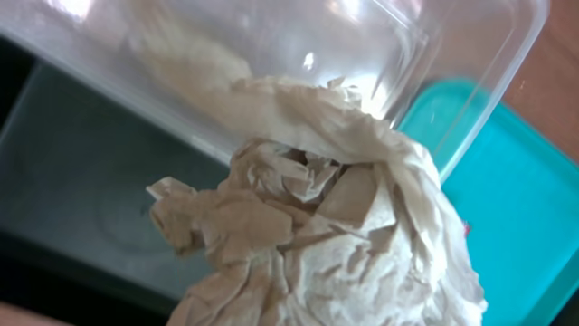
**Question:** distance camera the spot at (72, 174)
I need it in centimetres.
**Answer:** 24.6 centimetres

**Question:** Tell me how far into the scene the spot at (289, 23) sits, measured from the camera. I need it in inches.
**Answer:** 9.9 inches

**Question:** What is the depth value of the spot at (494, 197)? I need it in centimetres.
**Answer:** 31.6 centimetres

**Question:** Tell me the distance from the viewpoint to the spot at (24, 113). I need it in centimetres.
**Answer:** 23.2 centimetres

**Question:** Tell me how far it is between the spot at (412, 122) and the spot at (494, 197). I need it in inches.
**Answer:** 5.2 inches

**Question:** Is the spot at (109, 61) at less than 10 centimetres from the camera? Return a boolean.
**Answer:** false

